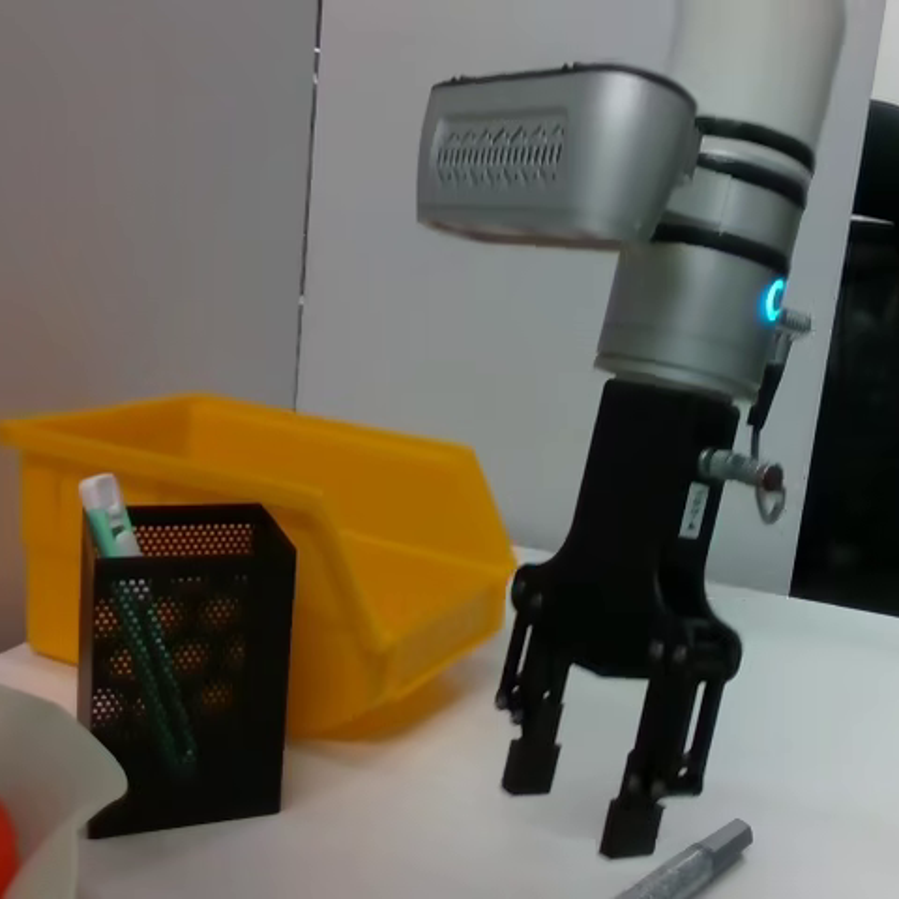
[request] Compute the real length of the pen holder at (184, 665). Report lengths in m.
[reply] 0.128 m
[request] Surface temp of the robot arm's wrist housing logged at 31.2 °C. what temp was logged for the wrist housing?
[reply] The wrist housing was logged at 31.2 °C.
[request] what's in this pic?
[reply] A silver and white robot arm with a black gripper hangs over a white surface, with a yellow open-front bin, a black mesh holder containing a green and white tool, a grey marker-like object and part of a pale bowl around it.
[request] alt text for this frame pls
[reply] A robot arm with a black two-finger gripper pointing down over a white table, beside a yellow bin and a black mesh holder.
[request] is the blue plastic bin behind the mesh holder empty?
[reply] The bin is yellow, not blue; it looks empty.
